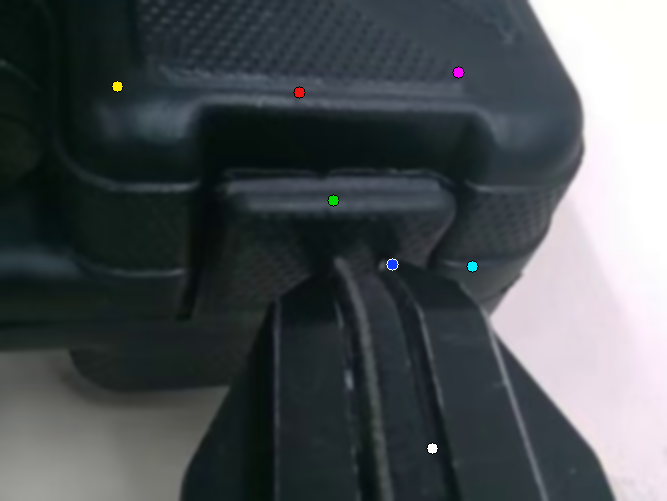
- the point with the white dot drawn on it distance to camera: 6.2 cm
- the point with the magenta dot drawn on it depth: 9.3 cm
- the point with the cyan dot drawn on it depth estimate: 10.3 cm
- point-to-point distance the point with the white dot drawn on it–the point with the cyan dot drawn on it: 4.4 cm
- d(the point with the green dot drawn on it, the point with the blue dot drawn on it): 1.0 cm
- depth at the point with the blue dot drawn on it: 8.9 cm
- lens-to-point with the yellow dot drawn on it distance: 7.6 cm
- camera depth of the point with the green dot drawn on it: 8.6 cm
